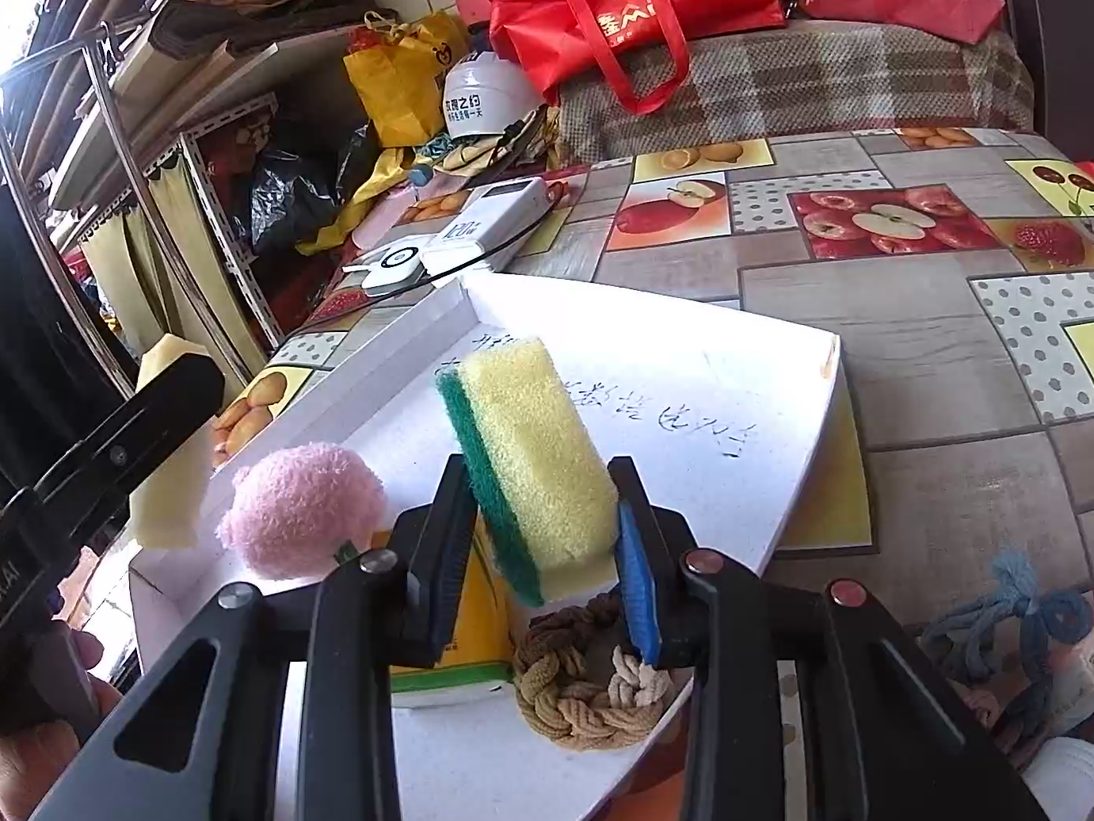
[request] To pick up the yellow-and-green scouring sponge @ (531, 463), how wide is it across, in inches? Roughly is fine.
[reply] 1 in.
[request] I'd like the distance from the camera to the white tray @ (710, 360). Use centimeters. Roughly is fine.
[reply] 22 cm.
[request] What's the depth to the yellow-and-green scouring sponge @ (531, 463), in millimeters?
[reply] 105 mm.
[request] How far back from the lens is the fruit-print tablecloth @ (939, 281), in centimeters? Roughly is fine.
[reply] 23 cm.
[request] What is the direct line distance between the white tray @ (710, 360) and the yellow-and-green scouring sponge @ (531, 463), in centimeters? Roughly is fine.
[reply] 14 cm.
